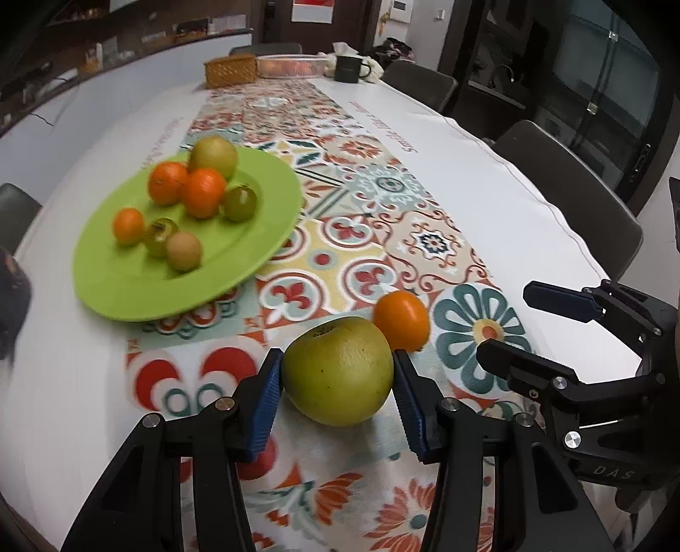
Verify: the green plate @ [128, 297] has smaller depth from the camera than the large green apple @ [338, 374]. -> No
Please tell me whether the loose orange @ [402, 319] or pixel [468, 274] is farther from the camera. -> pixel [468, 274]
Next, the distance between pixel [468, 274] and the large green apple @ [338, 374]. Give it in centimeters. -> 15.6
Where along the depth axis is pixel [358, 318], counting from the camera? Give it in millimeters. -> 118
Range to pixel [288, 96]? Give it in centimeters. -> 46.3
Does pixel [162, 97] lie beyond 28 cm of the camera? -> Yes
